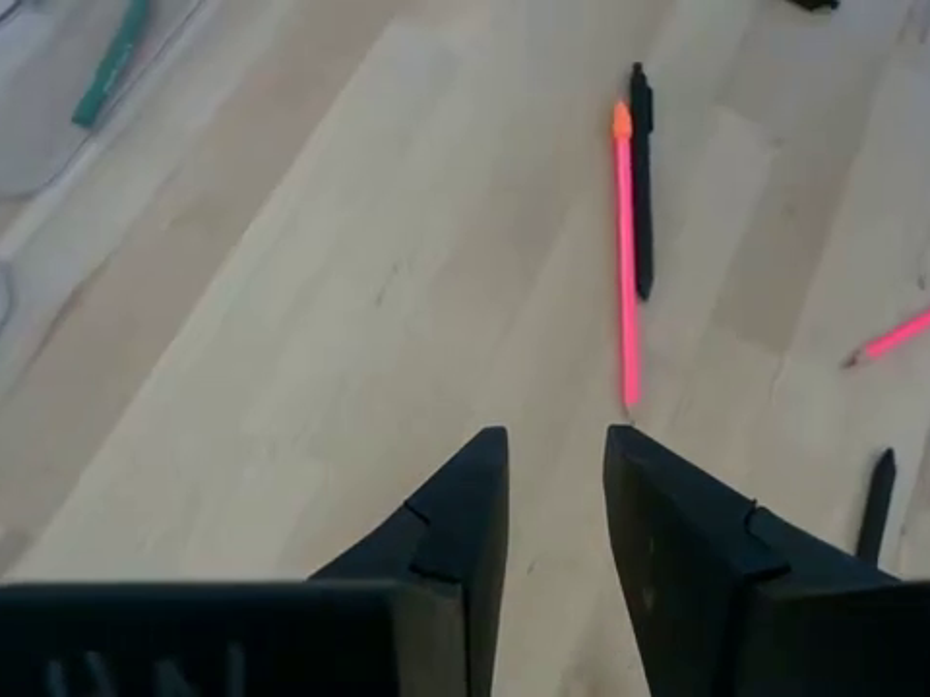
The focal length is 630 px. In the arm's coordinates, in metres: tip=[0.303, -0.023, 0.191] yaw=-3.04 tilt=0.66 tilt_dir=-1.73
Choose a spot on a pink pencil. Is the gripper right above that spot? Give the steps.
Pink pencil: at (620, 132)
Where the gripper would land: (436, 512)
Gap right in the image: about 0.098 m
Gap up in the image: about 0.210 m
Image right, in the arm's axes = (cos(yaw), sin(yaw)) = (cos(-3.04), sin(-3.04)) = (-0.995, -0.101)
Image up, in the arm's axes = (-sin(yaw), cos(yaw)) = (0.101, -0.995)
Move = gap right * image right + gap up * image up = 0.098 * (-0.995, -0.101) + 0.210 * (0.101, -0.995) = (-0.076, -0.219) m
New position = tip + move = (0.303, -0.023) + (-0.076, -0.219) = (0.227, -0.242) m
Distance to move = sqrt((-0.076)^2 + (-0.219)^2) = 0.232 m
Lined up (within 0.02 m)? 0.232 >= 0.02, so no
